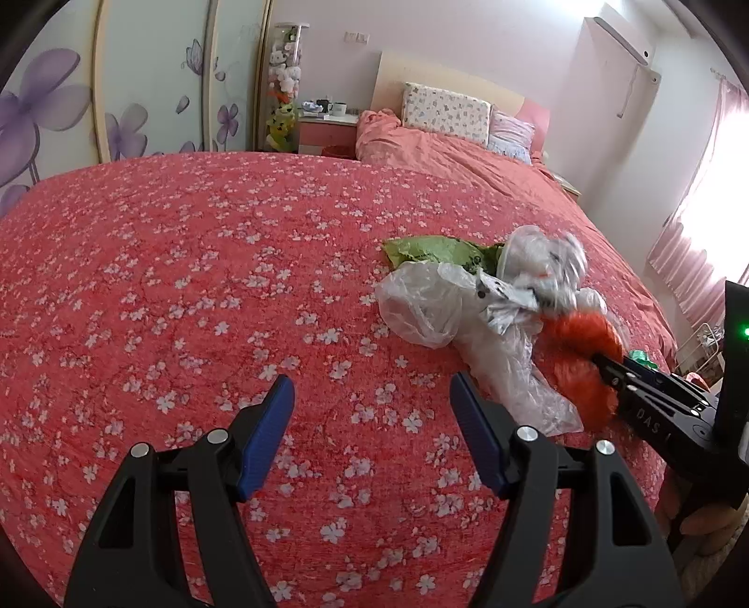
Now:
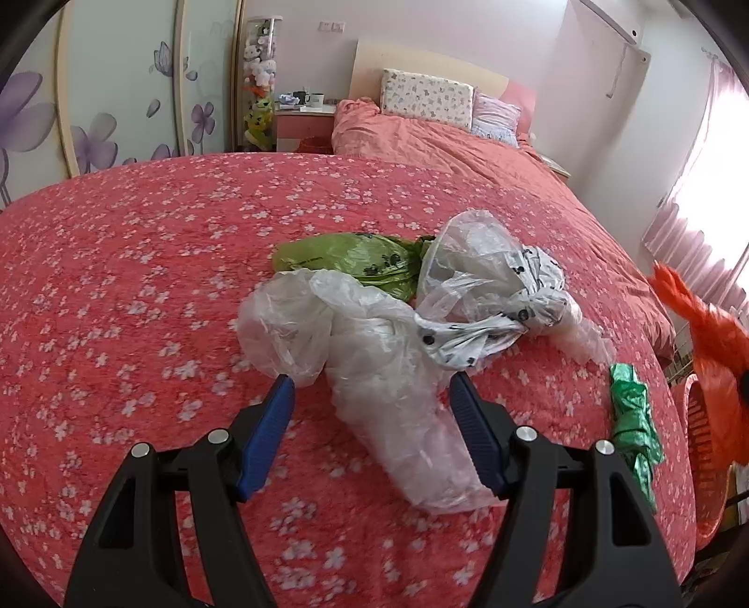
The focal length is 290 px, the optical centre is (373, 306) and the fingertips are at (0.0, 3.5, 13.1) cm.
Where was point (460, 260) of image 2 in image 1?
[522, 264]
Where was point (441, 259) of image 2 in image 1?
[511, 262]
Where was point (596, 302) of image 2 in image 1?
[613, 305]
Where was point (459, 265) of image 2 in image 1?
[522, 268]
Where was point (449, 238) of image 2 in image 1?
[514, 246]
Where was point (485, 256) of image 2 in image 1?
[539, 262]
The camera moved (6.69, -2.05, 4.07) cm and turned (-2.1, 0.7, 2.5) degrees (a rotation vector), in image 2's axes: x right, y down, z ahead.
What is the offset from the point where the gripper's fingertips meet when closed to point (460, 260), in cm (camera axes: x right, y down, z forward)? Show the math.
In image 1: (522, 264)
Lens distortion: too large to triangulate
Depth by eye ≈ 18.0 cm
Right of the camera ≈ 5.6 cm
Down from the camera ≈ -3.0 cm
Offset = (right, down, depth) - fingertips = (5.6, -3.0, 18.0) - (0.0, 3.5, 13.1) = (5.6, -6.5, 4.9) cm
Between the fingers? no
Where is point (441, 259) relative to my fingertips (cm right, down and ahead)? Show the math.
In image 1: (511, 262)
Lens distortion: too large to triangulate
Depth by eye ≈ 17.8 cm
Right of the camera = (x - centre x) · depth / focal length = (441 - 373) · 17.8 / 290 = 4.2 cm
Down from the camera = (y - centre y) · depth / focal length = (259 - 306) · 17.8 / 290 = -2.9 cm
Offset = (right, down, depth) - fingertips = (4.2, -2.9, 17.8) - (0.0, 3.5, 13.1) = (4.2, -6.4, 4.7) cm
Between the fingers? no
